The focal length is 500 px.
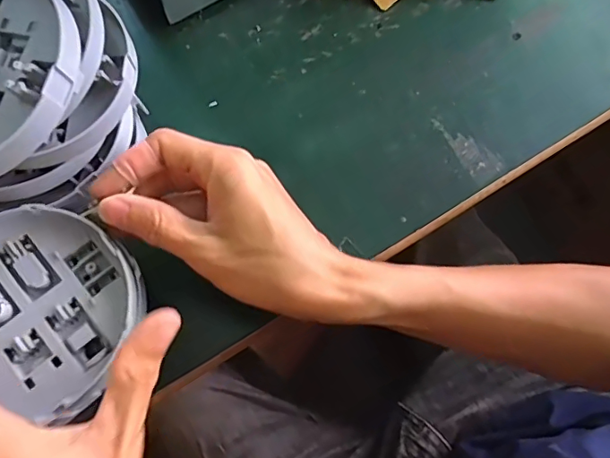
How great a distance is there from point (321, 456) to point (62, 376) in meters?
0.304

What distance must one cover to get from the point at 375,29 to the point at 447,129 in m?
0.097

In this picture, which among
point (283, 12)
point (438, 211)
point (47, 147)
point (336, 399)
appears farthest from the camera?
point (336, 399)

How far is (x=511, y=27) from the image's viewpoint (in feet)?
1.220

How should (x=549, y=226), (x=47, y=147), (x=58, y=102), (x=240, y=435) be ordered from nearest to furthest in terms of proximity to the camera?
(x=58, y=102), (x=47, y=147), (x=240, y=435), (x=549, y=226)

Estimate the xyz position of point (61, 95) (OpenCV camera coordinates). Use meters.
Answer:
(-0.100, -0.055, 0.208)

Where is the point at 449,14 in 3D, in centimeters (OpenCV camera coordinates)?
(10.9, -16.2, 37.8)

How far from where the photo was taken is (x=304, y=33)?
376 mm

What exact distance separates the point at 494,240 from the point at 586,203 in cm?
47.3

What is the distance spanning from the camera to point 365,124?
0.353 metres

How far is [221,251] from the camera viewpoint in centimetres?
25.0

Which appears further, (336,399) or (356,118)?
(336,399)

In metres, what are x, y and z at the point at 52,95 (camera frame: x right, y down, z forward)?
(-0.101, -0.054, 0.203)

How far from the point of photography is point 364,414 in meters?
0.737

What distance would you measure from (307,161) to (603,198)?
76.8 centimetres

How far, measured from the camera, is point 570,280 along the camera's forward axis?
28.1 centimetres

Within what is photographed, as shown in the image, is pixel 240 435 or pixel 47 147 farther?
pixel 240 435

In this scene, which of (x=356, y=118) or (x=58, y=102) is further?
(x=356, y=118)

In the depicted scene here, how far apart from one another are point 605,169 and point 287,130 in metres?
0.726

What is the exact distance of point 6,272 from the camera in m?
0.267

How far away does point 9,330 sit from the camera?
25.9 cm

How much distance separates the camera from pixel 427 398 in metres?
0.501

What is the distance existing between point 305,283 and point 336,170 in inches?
4.63
